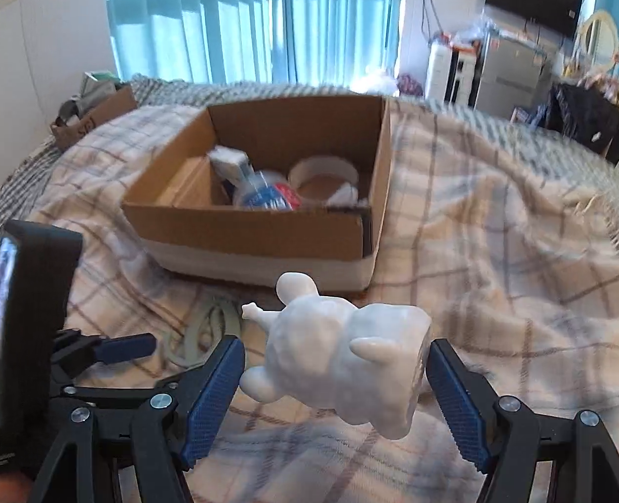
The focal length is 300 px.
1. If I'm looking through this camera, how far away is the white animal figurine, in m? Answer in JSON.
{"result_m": 0.089}
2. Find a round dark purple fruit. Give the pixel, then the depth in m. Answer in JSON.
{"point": null, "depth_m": null}
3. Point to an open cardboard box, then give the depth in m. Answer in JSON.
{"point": [257, 230], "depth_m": 0.209}
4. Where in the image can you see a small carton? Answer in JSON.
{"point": [227, 160]}
